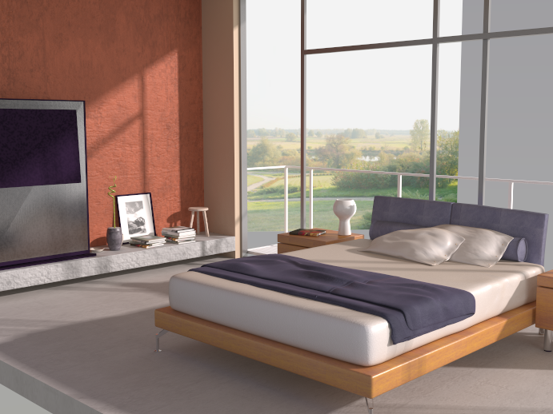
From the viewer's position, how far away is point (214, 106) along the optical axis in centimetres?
862

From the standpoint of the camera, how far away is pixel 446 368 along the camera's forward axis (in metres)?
4.73

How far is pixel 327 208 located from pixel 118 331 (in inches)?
806

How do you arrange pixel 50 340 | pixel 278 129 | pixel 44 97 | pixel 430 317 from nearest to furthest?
1. pixel 430 317
2. pixel 50 340
3. pixel 44 97
4. pixel 278 129

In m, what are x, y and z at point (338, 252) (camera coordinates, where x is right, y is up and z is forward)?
(0.51, -0.38, 5.89)

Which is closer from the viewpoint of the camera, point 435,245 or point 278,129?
point 435,245

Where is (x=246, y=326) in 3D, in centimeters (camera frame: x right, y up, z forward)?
(-19, -75, 449)

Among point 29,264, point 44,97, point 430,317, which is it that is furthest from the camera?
point 44,97

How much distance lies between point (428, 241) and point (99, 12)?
14.6 feet

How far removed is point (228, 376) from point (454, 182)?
74.6 feet

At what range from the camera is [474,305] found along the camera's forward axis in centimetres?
449

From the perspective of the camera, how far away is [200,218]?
8910 millimetres

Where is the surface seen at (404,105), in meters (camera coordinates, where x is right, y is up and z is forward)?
(4.67, 3.69, 25.66)

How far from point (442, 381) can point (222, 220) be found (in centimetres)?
463

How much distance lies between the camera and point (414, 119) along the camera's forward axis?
25.8m

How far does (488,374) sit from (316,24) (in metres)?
21.8

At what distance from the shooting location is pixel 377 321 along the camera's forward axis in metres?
3.90

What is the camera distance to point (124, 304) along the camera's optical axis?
649 centimetres

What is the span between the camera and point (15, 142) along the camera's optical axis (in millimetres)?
6747

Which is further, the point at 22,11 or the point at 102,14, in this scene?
the point at 102,14

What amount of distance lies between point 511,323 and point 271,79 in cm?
2104

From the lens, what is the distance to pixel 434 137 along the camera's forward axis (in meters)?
6.57

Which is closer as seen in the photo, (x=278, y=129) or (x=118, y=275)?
(x=118, y=275)
